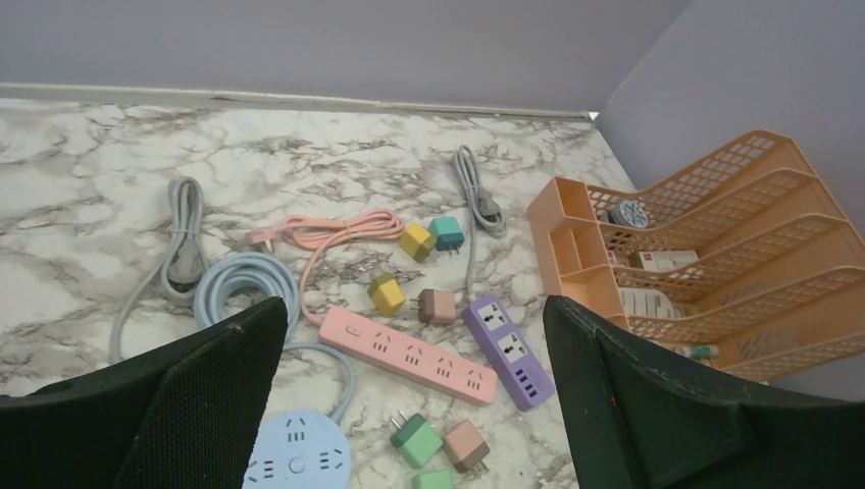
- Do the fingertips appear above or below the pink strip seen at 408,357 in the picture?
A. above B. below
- A
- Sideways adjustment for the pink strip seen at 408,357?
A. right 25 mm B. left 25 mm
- B
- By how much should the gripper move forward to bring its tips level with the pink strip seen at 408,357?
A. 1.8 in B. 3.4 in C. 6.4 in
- C
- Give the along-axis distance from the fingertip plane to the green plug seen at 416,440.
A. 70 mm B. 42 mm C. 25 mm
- A
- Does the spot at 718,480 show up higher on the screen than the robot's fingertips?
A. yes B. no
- B
